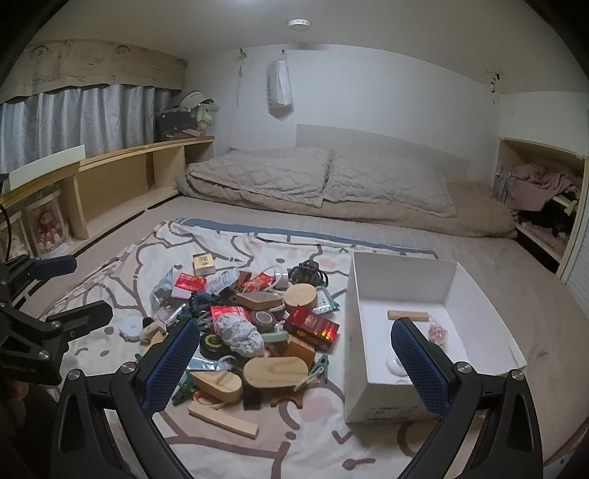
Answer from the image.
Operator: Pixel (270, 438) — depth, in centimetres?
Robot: 20.3 cm
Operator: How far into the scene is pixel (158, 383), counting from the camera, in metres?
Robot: 0.063 m
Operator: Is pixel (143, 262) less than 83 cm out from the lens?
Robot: Yep
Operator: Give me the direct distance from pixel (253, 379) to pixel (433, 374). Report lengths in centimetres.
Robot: 24.9 cm
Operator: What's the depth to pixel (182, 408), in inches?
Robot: 8.8 in
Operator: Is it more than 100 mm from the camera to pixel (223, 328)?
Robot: Yep
